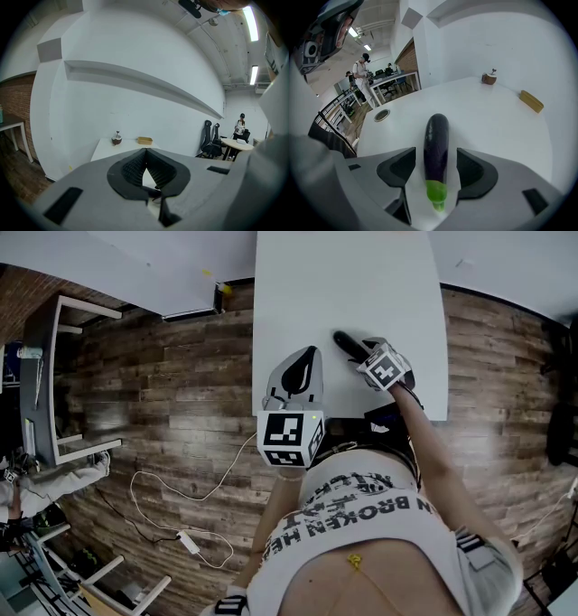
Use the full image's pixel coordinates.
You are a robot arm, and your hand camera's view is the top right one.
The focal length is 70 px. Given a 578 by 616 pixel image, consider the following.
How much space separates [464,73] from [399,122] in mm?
748

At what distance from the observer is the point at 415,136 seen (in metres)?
0.15

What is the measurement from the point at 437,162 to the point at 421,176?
0.04 m

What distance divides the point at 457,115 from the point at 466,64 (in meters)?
0.66

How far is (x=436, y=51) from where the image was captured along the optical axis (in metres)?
0.69

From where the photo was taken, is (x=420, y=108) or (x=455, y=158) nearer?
(x=455, y=158)

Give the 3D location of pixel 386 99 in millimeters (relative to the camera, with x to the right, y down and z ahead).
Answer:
(-1985, -632, 2512)

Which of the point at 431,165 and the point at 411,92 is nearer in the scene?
the point at 431,165

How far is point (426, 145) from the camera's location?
102 mm

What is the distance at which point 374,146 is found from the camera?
0.438ft

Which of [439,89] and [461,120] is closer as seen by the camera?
[461,120]

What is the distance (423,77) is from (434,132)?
4.027 ft

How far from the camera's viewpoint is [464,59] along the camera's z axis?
1.742 ft

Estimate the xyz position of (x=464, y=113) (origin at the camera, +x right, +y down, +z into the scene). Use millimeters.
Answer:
(91, -3, 193)

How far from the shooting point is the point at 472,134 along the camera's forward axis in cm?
14.0

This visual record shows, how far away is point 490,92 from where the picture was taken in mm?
283

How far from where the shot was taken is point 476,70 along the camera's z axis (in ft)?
1.61
